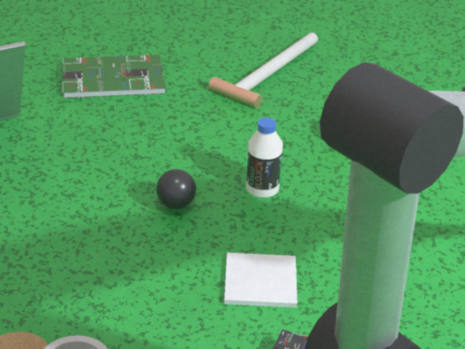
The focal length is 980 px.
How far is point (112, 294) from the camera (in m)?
1.456
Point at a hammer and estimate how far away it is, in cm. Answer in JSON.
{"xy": [260, 74], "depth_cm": 195.8}
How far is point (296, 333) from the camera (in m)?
1.365
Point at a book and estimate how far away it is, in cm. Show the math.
Location: (112, 76)
Edge pixels: (62, 78), (162, 73)
Apparent size = √((162 - 62)² + (78 - 73)²) = 100 px
Actual size ≈ 19.9 cm
Distance = focal length · actual size / apparent size = 980 · 19.9 / 100 = 195.0 cm
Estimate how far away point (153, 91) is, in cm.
192.1
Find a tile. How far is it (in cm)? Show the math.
Location: (261, 280)
Edge pixels: (226, 278), (296, 281)
Apparent size = √((296 - 226)² + (281 - 278)²) = 70 px
Actual size ≈ 10.6 cm
Distance = focal length · actual size / apparent size = 980 · 10.6 / 70 = 148.4 cm
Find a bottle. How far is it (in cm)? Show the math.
Location: (264, 160)
Edge pixels: (261, 196), (267, 117)
Apparent size = √((267 - 261)² + (196 - 117)²) = 79 px
Actual size ≈ 14.0 cm
Distance = focal length · actual size / apparent size = 980 · 14.0 / 79 = 173.7 cm
